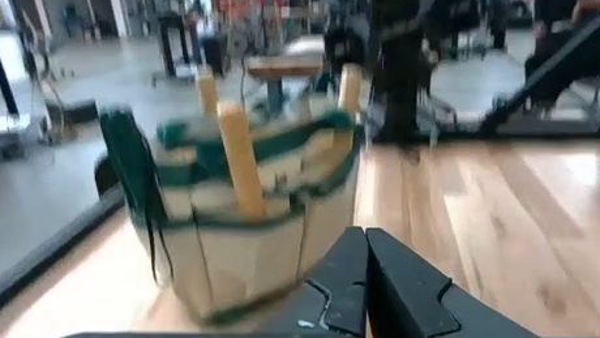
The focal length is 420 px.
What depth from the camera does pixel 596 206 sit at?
46.2 centimetres

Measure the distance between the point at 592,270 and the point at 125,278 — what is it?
1.437 ft

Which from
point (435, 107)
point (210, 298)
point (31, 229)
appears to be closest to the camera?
point (210, 298)

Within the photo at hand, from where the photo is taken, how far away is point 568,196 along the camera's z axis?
492 millimetres

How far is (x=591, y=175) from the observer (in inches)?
21.25

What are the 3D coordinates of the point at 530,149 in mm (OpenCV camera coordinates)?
(369, -32, 653)

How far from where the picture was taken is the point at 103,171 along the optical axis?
2.070 feet

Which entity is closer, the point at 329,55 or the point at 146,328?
the point at 146,328

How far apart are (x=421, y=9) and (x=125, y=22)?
4.57 metres

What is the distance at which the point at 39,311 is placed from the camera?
1.255ft

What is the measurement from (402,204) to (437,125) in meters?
0.26

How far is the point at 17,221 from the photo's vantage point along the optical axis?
241.7 cm

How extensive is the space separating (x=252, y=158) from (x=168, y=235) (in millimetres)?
78

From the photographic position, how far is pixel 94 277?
426mm

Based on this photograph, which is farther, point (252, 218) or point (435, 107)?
point (435, 107)

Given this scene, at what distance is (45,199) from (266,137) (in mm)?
2850

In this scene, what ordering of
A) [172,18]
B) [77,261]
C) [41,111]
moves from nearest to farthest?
[77,261]
[41,111]
[172,18]

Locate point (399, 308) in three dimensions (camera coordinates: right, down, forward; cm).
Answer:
(1.7, 2.3, 6.9)

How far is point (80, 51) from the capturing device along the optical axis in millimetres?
4346

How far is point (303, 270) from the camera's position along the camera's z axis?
0.34 meters

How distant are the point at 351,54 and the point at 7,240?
2.34m

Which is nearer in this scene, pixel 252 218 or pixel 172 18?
pixel 252 218

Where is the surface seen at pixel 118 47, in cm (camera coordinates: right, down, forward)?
(-186.4, -124.5, 448.8)
